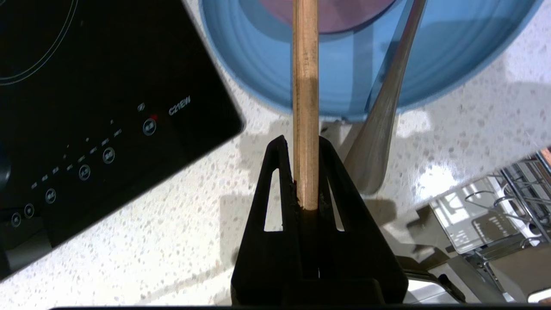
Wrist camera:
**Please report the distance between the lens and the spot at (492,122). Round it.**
16 centimeters.

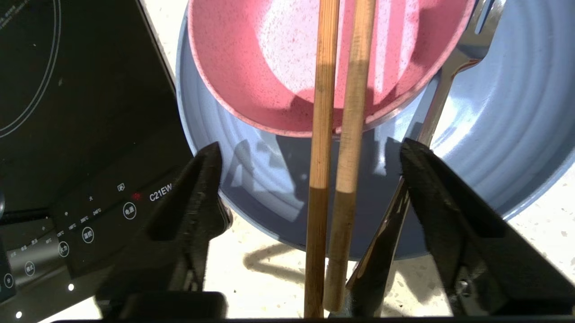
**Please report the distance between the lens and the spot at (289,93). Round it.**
16 centimeters.

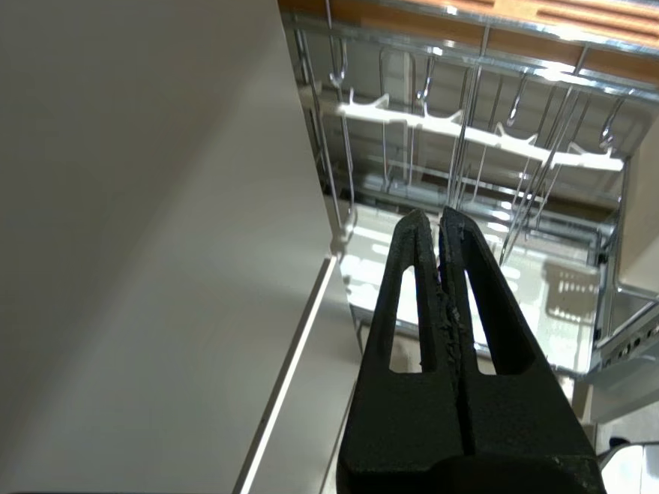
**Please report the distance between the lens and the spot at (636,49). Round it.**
32 centimeters.

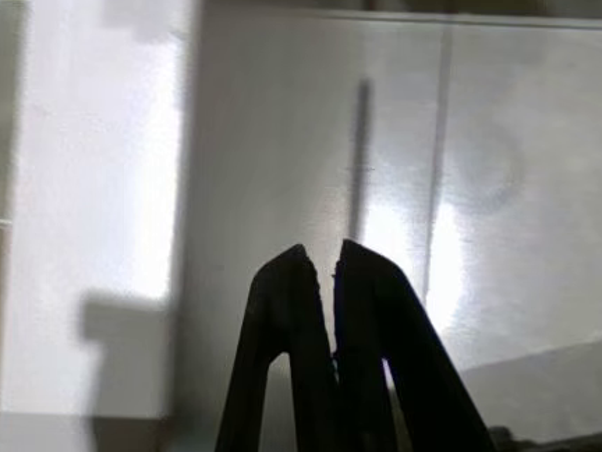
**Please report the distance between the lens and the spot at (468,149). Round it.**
89 centimeters.

